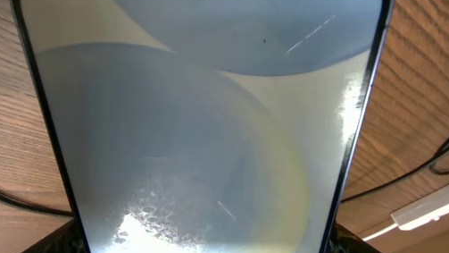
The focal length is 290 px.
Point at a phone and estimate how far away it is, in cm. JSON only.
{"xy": [202, 124], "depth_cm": 6.7}
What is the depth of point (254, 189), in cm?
7.6
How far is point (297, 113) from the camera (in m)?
0.065
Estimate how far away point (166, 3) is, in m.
0.056
